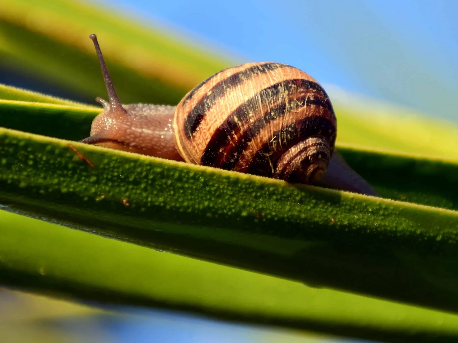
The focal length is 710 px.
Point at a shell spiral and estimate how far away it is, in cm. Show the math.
Location: (258, 122)
Endpoints: (174, 116), (336, 129)
Apparent size = √((336 − 174)² + (129 − 116)²) = 163 px
Physical size ≈ 2.7 cm
Depth = focal length × physical size / apparent size = 710 × 2.7 / 163 = 11.8 cm
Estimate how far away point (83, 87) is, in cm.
14.7
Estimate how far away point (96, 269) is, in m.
0.098
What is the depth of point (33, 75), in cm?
14.5
